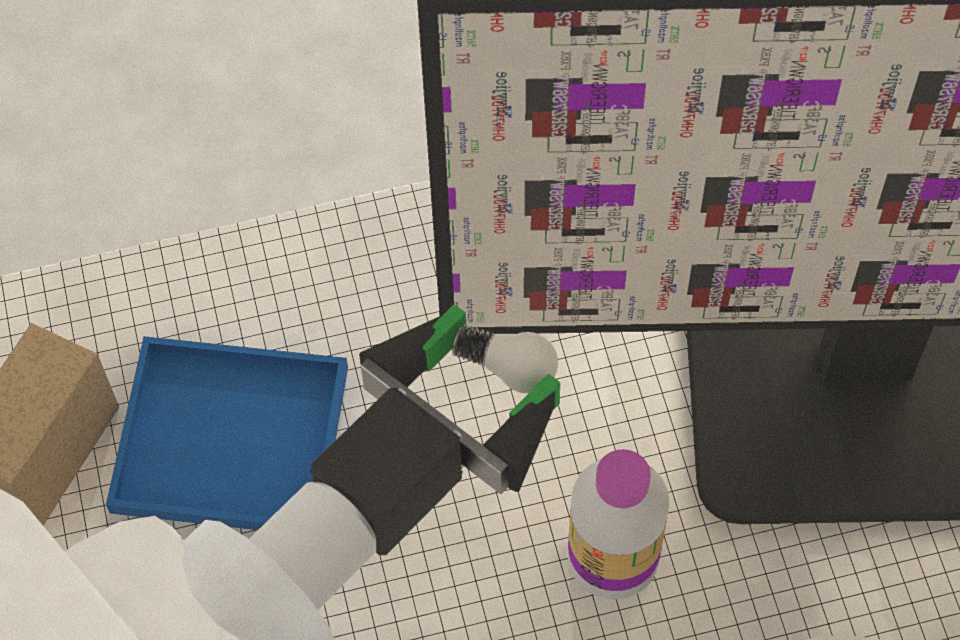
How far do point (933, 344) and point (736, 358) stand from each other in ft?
0.409

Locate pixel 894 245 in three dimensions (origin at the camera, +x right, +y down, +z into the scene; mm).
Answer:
(223, -40, 1096)

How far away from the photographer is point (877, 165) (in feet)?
3.355

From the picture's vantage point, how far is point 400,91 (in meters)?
2.345

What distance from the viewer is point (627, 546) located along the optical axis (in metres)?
1.141

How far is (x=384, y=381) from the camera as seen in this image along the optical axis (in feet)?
3.102

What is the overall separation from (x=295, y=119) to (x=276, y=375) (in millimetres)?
1079

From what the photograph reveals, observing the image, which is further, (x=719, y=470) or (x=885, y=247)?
(x=719, y=470)

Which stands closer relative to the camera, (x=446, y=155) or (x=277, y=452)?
(x=446, y=155)

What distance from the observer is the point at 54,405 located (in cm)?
119.8

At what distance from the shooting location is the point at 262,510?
1.246 m

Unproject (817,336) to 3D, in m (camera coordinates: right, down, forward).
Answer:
(0.213, 0.010, 1.287)

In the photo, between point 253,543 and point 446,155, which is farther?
point 446,155

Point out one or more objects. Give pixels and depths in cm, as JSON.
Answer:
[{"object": "bulb", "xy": [508, 355], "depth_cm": 95.1}, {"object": "bottle", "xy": [617, 525], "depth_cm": 113.3}]

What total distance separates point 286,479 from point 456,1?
444 mm

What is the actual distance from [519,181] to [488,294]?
0.403 ft

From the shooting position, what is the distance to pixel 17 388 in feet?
3.947

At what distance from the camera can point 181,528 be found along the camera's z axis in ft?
4.083
